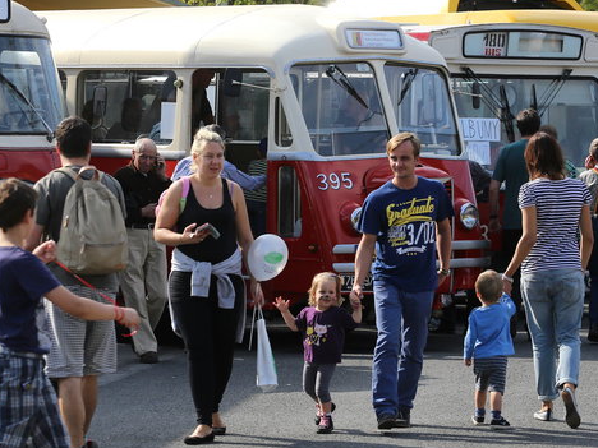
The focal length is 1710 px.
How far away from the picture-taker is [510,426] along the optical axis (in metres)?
10.1

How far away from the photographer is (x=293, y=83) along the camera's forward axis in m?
14.0

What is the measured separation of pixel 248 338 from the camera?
14916 mm

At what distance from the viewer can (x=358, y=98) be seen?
1429 cm

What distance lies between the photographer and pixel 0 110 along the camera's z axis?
13609 millimetres

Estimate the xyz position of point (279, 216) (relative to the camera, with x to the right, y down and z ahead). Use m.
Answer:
(-0.16, -0.06, 13.91)

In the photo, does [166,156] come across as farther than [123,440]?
Yes

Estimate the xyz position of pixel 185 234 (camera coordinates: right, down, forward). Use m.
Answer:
(-0.61, 0.06, 9.32)

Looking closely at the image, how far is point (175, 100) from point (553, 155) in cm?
514

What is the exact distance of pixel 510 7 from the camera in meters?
20.1

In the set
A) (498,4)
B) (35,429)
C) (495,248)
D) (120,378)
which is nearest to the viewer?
(35,429)

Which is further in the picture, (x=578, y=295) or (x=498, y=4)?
(x=498, y=4)

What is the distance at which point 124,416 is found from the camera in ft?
34.6

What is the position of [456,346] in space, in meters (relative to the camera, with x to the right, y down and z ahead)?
(1.33, 1.03, 14.38)

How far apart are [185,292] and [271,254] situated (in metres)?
0.54

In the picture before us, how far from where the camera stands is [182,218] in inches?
372

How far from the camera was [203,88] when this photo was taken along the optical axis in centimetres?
1457

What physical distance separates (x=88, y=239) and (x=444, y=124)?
22.7 ft

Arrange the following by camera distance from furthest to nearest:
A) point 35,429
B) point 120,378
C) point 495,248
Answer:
point 495,248 > point 120,378 > point 35,429

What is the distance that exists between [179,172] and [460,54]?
4890 millimetres

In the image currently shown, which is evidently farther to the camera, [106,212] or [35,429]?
[106,212]

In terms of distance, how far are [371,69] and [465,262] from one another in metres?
1.81

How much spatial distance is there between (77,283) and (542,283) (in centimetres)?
294
